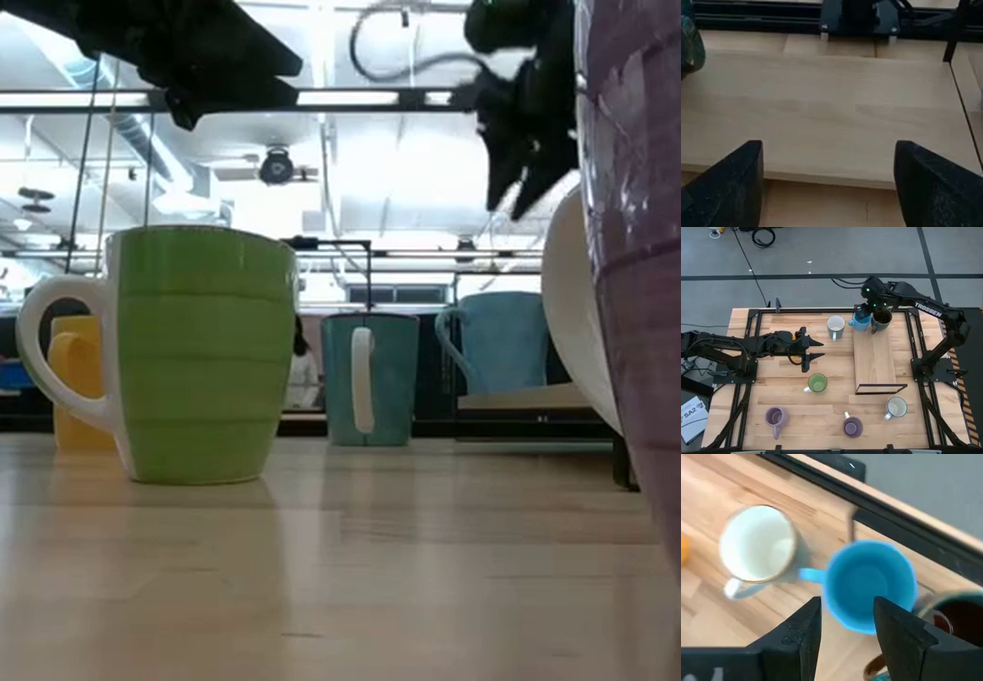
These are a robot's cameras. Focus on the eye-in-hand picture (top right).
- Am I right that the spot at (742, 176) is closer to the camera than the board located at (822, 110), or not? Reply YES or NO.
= YES
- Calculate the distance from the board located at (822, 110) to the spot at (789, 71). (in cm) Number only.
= 8.2
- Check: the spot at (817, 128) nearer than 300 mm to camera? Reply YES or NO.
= NO
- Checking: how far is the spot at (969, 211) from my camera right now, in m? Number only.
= 0.072
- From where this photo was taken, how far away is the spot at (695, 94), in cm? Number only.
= 43.1
